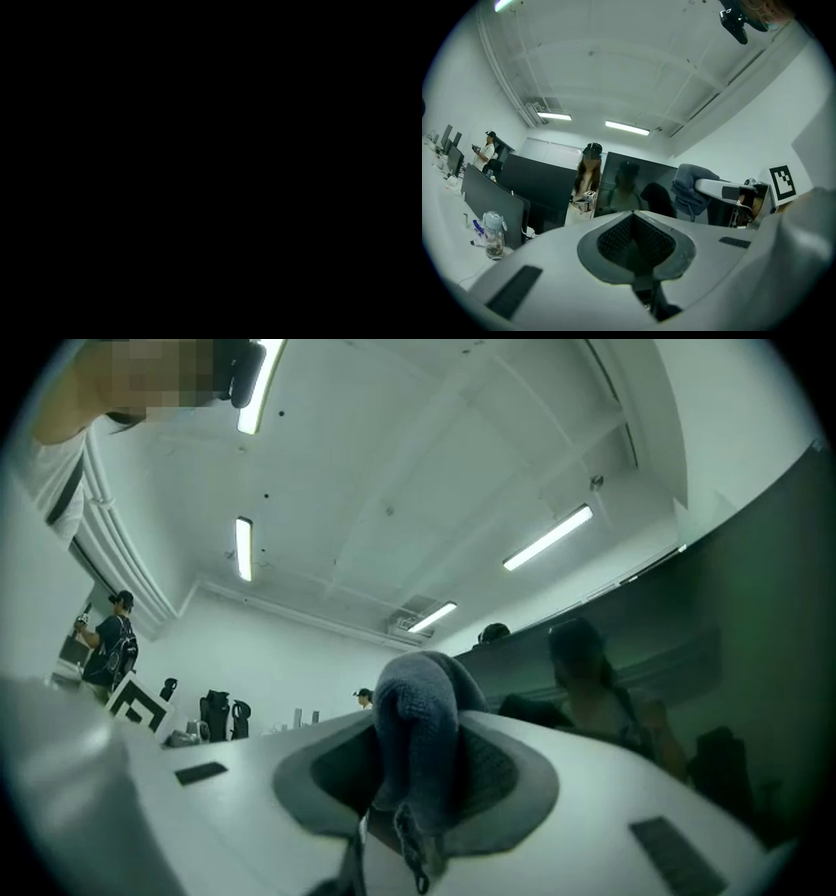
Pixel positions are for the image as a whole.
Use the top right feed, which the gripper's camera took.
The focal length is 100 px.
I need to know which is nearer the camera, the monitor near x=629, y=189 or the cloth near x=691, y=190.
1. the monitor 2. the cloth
2
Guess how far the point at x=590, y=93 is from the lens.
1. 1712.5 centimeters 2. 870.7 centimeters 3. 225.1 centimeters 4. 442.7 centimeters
3
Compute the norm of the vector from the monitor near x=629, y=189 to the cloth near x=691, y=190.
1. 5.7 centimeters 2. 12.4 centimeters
2
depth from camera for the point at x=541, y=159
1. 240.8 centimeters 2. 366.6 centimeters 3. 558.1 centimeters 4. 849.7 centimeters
1
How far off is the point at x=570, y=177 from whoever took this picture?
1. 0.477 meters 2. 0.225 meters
1
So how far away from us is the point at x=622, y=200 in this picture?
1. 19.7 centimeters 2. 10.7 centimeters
1
